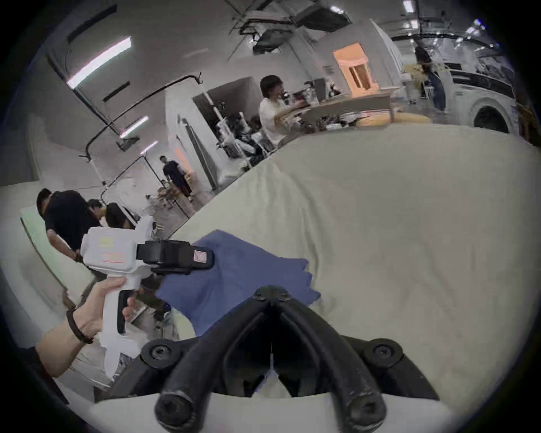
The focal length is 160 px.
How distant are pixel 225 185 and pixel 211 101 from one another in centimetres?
257.7

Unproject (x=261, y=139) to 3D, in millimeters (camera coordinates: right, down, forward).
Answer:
(-108, -975, 1871)

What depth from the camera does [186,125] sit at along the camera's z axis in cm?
305.3

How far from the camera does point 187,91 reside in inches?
109.20

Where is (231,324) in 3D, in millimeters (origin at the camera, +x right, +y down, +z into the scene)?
(-19, 54, 67)

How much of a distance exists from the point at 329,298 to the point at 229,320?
158 millimetres

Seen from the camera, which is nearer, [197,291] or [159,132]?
[197,291]

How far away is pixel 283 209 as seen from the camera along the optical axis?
40.0 centimetres

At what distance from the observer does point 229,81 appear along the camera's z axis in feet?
10.65

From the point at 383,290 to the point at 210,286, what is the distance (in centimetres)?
24.9

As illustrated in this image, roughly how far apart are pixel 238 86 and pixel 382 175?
5370mm

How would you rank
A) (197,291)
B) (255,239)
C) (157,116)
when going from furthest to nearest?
(157,116)
(255,239)
(197,291)

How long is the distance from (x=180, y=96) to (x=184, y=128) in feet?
2.90

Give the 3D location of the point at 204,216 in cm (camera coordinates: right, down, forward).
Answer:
(-27.8, 0.1, 64.1)

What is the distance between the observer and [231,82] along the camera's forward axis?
328.6 centimetres

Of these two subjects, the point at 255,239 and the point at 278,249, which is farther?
the point at 255,239

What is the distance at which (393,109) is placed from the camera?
673 mm

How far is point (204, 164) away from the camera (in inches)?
137.07

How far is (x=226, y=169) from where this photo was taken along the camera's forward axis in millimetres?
3439

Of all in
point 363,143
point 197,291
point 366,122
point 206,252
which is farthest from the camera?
point 366,122

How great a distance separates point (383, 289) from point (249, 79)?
5.42 metres

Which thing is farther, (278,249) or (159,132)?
(159,132)

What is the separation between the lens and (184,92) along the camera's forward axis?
108.47 inches
